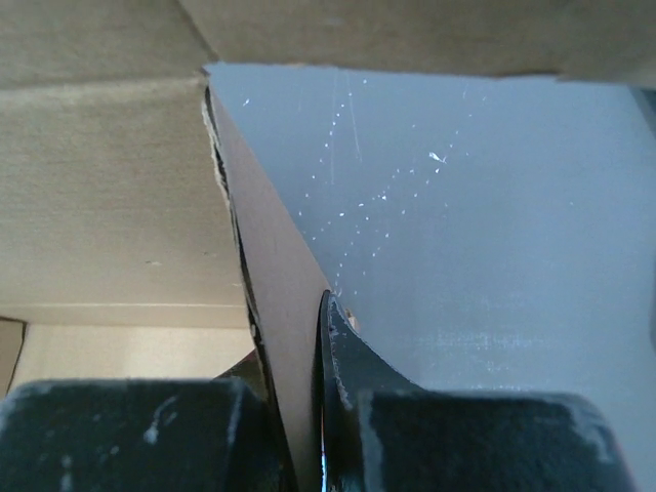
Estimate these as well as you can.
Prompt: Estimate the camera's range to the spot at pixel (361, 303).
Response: 276 mm.

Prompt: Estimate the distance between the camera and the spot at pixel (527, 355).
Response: 253 mm.

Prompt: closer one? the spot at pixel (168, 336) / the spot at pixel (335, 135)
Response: The spot at pixel (168, 336).

